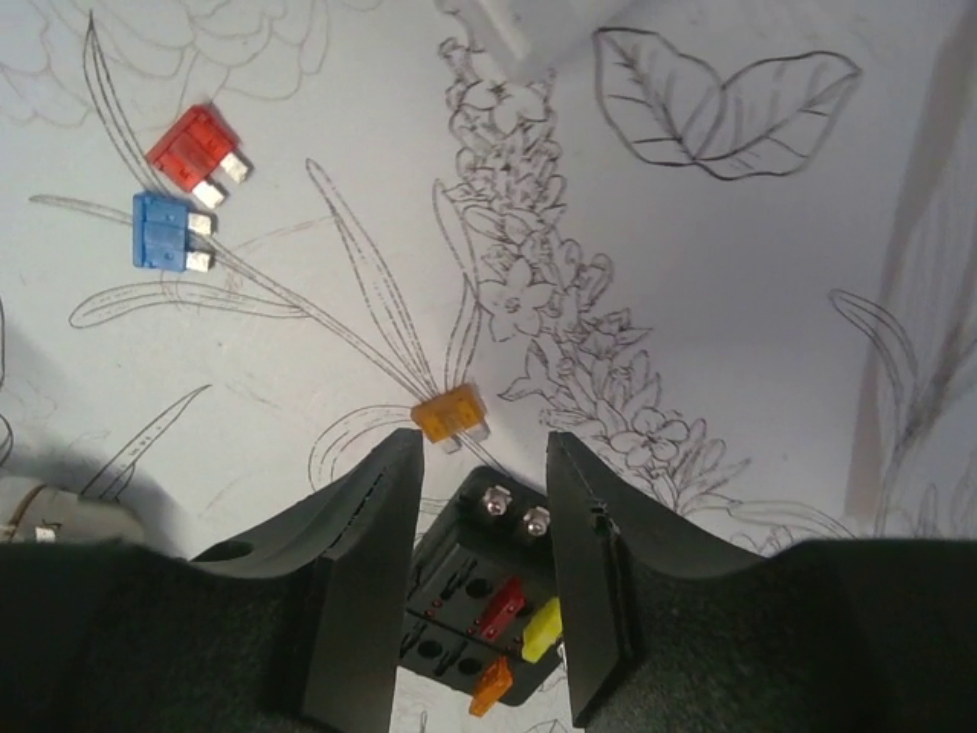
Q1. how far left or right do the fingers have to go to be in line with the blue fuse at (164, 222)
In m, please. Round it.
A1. Roughly 0.08 metres left for the blue fuse at (164, 222).

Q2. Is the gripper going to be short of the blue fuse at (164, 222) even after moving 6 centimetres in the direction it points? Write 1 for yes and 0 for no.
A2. 0

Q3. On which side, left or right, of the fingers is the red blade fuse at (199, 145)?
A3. Going by the photo, left.

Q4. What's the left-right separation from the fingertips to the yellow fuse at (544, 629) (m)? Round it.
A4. It comes to 0.02 metres right.

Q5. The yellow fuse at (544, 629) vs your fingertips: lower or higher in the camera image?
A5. In the camera image, the yellow fuse at (544, 629) appears lower than the fingertips.

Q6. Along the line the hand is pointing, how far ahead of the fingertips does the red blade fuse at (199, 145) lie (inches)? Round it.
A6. Still 2 inches.

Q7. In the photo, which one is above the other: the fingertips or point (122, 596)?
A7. In the photo, the fingertips are above point (122, 596).

